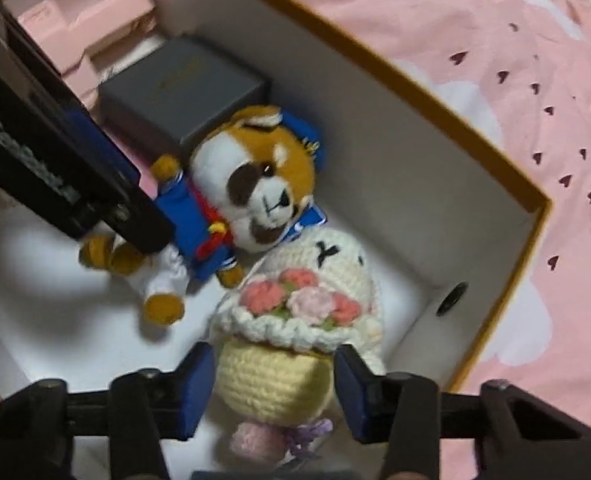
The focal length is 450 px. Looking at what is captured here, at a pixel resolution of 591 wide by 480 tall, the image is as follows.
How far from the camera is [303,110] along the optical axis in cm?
25.6

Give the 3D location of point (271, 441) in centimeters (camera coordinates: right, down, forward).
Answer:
(-0.8, 7.5, 15.9)

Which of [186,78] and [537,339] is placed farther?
[537,339]

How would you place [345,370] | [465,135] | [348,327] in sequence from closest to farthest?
[345,370]
[348,327]
[465,135]

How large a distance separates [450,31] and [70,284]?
31.8 cm

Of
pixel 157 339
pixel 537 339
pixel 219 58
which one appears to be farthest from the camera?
pixel 537 339

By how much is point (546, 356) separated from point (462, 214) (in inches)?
5.85

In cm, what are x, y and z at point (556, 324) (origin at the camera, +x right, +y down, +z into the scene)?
(19.9, 6.3, 30.1)

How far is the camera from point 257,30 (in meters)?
0.237

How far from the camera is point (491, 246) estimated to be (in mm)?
226

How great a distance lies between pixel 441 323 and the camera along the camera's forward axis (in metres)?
0.215

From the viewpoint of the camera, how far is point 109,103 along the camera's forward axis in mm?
245

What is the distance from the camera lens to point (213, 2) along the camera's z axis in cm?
24.2

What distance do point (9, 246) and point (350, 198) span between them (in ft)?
0.683

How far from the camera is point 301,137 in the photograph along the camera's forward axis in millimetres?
243

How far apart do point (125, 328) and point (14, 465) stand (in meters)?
0.189

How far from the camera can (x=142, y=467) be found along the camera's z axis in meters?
0.059

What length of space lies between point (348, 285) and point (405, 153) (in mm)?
80

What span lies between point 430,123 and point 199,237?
12.5cm

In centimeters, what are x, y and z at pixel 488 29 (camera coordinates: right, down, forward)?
(15.6, -16.9, 31.4)

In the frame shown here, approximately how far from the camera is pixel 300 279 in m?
0.176

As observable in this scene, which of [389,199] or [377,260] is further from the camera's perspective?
[377,260]
